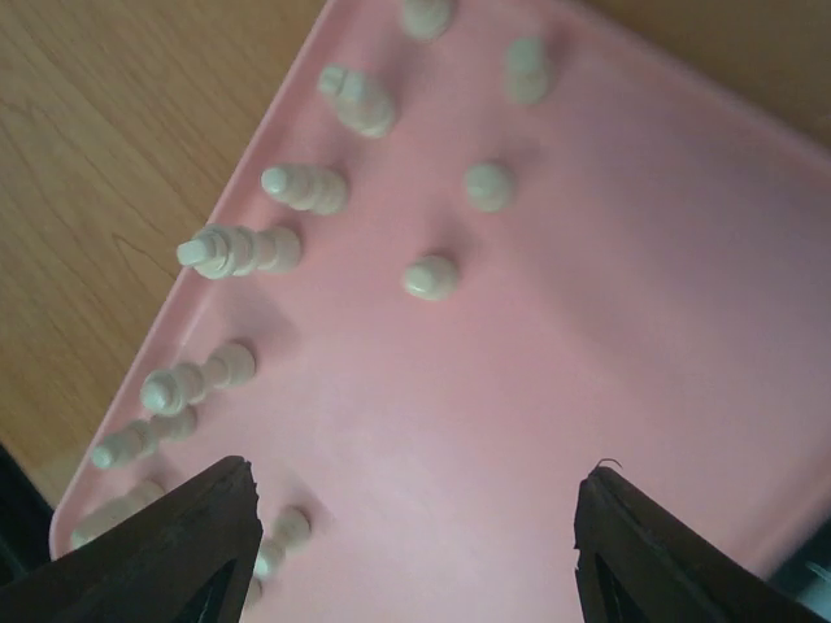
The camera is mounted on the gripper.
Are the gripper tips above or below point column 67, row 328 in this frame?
Below.

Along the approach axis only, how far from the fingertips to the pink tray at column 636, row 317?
Approximately 8.1 cm.

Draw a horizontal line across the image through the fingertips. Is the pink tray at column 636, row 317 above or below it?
Above.

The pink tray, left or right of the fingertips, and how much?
Right: 7.1 cm.

